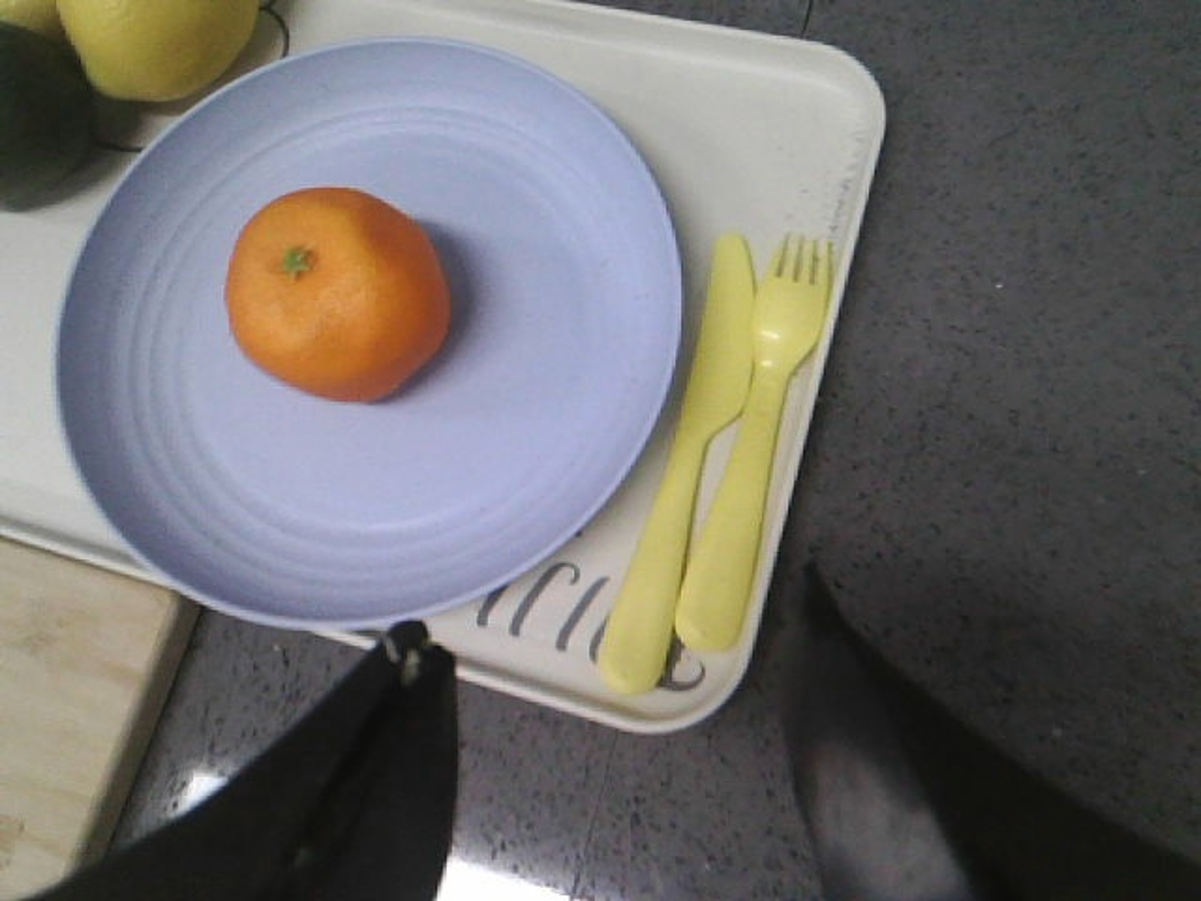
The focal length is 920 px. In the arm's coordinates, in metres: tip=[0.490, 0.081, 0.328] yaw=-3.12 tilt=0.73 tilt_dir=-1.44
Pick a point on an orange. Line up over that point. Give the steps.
Orange: at (334, 282)
Going straight down, the gripper lands at: (679, 741)
Error right in the image ≈ -0.095 m
Error up in the image ≈ 0.132 m
Image right, in the arm's axes = (cos(yaw), sin(yaw)) = (cos(-3.12), sin(-3.12)) = (-1.000, -0.022)
Image up, in the arm's axes = (-sin(yaw), cos(yaw)) = (0.022, -1.000)
Move = error right × image right + error up × image up = -0.095 × (-1.000, -0.022) + 0.132 × (0.022, -1.000) = (0.098, -0.130) m
New position = tip + move = (0.490, 0.081) + (0.098, -0.130) = (0.588, -0.049) m
Distance to move = √(0.098² + (-0.130)²) = 0.163 m
Lined up before the move (within 0.02 m)? 0.163 ≥ 0.02, so no
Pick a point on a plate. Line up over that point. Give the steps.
Plate: at (297, 511)
Going straight down, the gripper lands at: (679, 741)
Error right in the image ≈ -0.132 m
Error up in the image ≈ 0.081 m
Image right, in the arm's axes = (cos(yaw), sin(yaw)) = (cos(-3.12), sin(-3.12)) = (-1.000, -0.022)
Image up, in the arm's axes = (-sin(yaw), cos(yaw)) = (0.022, -1.000)
Move = error right × image right + error up × image up = -0.132 × (-1.000, -0.022) + 0.081 × (0.022, -1.000) = (0.134, -0.078) m
New position = tip + move = (0.490, 0.081) + (0.134, -0.078) = (0.624, 0.003) m
Distance to move = √(0.134² + (-0.078)²) = 0.155 m
Lined up before the move (within 0.02 m)? 0.155 ≥ 0.02, so no
